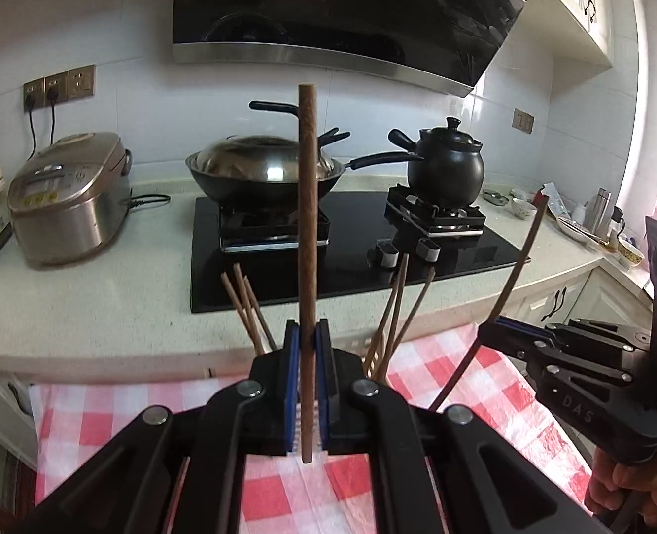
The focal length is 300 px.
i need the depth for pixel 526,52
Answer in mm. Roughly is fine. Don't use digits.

nine hundred four millimetres

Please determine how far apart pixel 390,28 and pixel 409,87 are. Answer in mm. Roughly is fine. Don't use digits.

two hundred ninety-three millimetres

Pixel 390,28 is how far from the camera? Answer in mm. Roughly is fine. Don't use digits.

five hundred eighty-seven millimetres

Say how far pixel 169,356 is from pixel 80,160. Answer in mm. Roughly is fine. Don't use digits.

four hundred eight millimetres

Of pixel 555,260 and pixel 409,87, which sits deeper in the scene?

pixel 409,87

